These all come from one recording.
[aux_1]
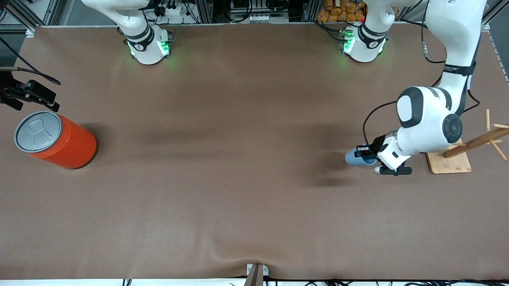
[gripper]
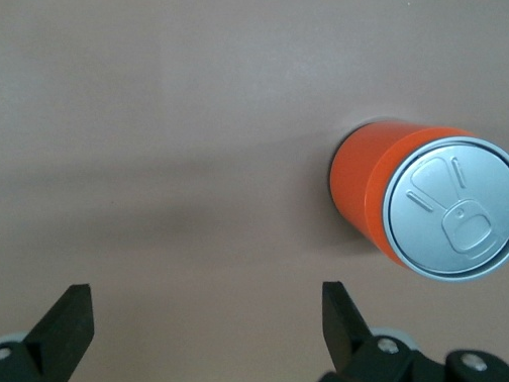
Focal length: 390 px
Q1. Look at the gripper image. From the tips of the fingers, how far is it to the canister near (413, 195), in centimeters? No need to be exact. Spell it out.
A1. Thirty-four centimetres.

